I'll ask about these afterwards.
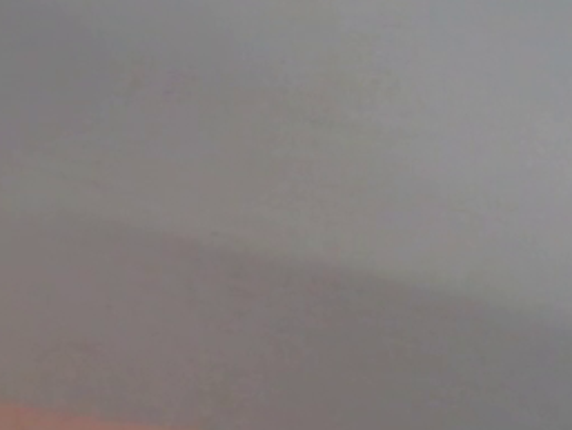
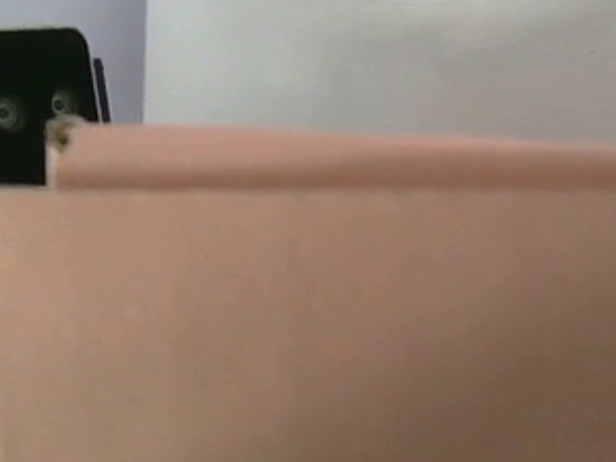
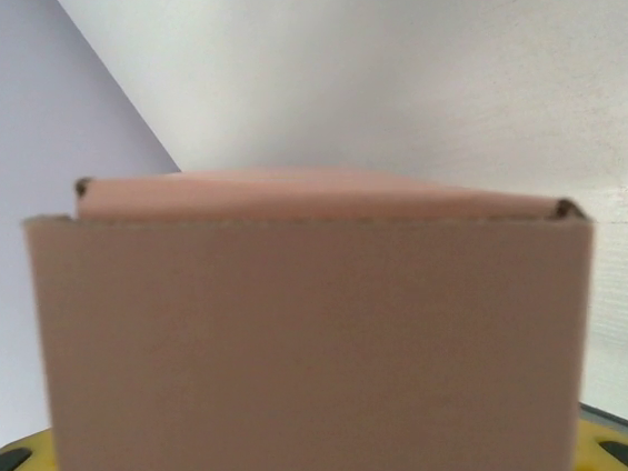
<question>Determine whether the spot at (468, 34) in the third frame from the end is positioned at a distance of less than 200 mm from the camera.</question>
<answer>No.</answer>
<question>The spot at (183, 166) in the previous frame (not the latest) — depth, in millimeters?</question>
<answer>~51 mm.</answer>
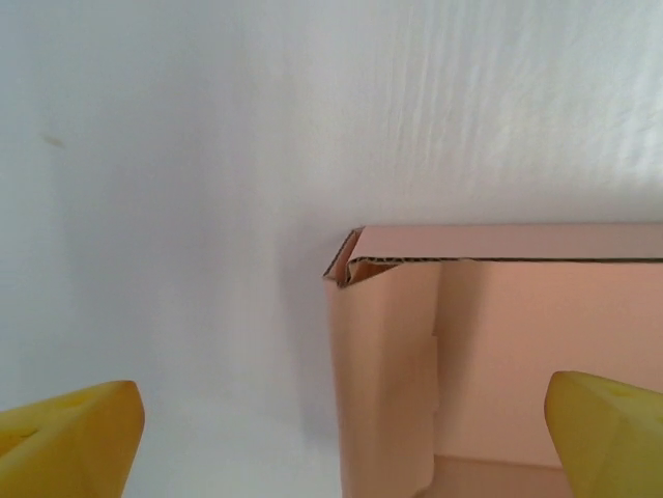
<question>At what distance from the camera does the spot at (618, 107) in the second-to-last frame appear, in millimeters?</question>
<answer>~144 mm.</answer>
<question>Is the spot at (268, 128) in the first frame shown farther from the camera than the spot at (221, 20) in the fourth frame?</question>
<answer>Yes.</answer>
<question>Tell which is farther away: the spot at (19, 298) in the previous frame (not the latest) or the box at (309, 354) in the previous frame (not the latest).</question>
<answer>The spot at (19, 298) in the previous frame (not the latest).</answer>
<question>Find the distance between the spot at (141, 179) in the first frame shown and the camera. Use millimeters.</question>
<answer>~232 mm.</answer>
